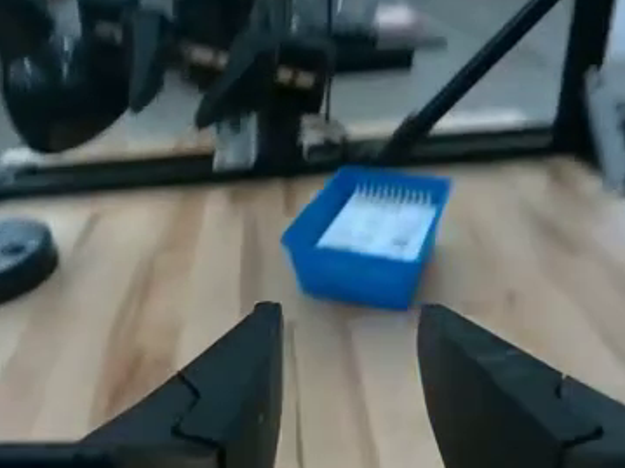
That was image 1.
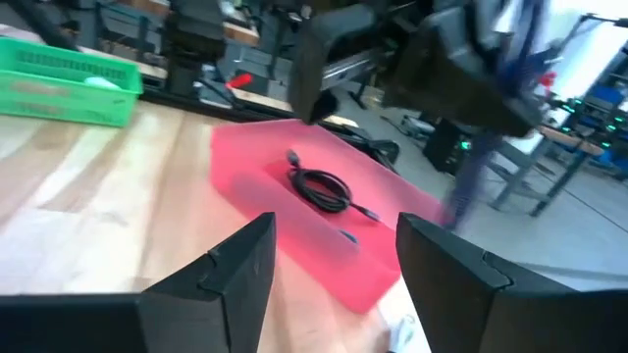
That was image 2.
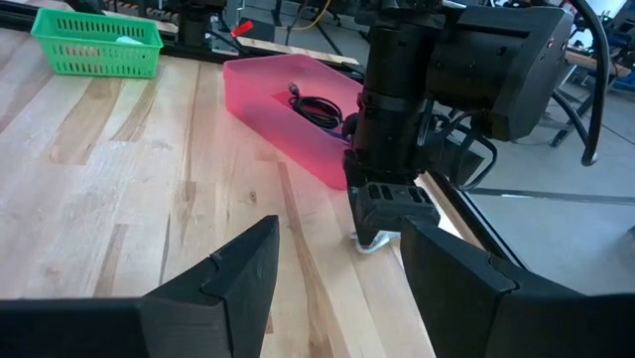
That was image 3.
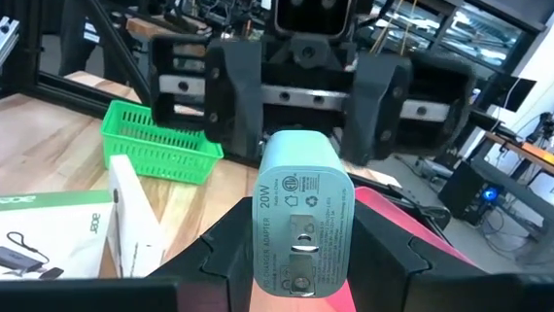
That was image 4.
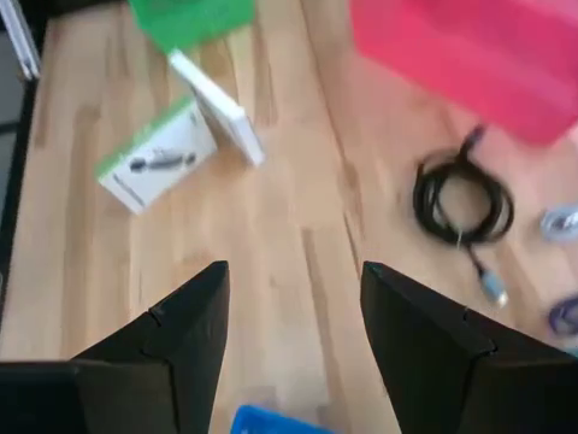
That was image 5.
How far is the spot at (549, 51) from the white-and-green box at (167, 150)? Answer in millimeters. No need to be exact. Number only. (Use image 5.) 332
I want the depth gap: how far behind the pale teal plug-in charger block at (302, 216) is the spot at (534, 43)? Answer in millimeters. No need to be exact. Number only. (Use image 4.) 4308
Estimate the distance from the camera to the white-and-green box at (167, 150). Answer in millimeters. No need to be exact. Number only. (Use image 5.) 376
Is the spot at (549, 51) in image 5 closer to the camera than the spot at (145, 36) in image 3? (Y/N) Y
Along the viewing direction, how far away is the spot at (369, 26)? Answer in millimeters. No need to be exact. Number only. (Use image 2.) 141
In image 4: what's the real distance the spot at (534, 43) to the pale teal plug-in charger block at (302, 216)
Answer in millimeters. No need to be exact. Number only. 5809
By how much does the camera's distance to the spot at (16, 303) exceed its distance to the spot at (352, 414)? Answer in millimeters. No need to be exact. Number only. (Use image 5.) 68
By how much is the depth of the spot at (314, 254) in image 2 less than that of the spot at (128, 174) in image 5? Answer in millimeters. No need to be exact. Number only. 59
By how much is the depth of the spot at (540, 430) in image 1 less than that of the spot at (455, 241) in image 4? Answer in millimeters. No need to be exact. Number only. 2525
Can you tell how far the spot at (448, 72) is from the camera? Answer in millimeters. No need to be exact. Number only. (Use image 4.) 172
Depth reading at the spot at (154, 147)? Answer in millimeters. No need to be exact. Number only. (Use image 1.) 752
